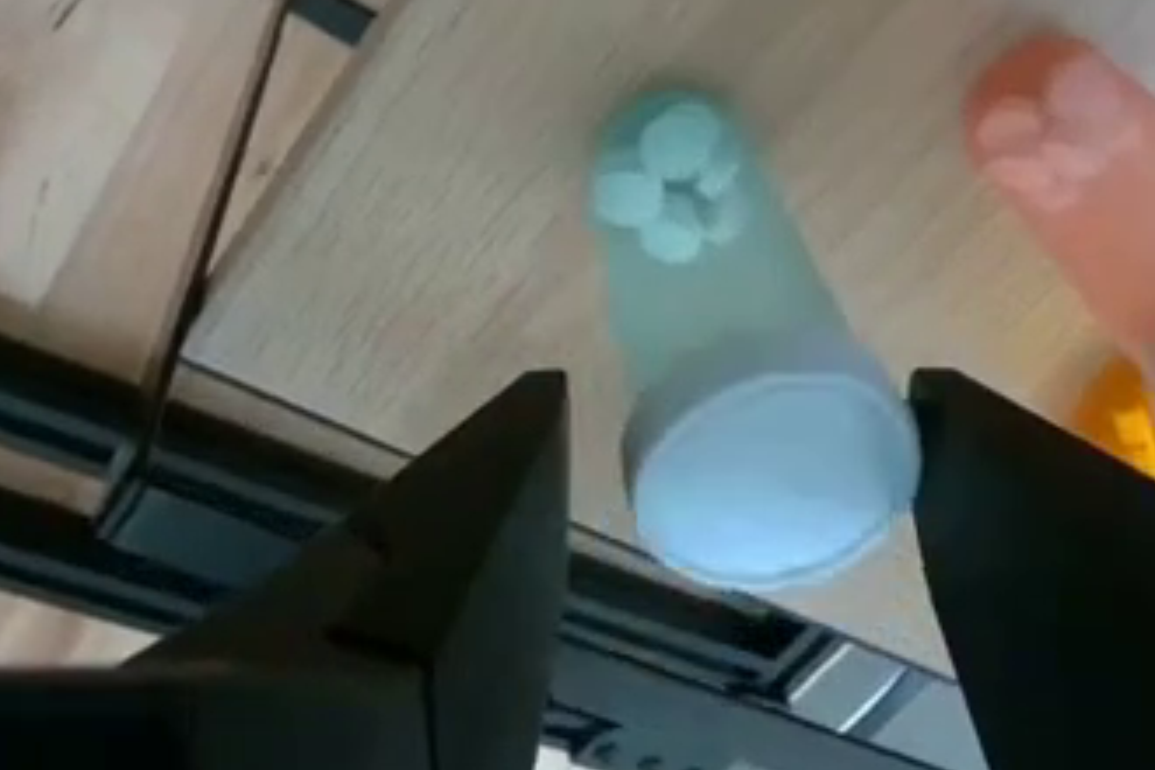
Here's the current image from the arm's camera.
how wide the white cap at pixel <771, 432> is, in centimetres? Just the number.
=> 2.5
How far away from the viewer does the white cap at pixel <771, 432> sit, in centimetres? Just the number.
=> 10.0
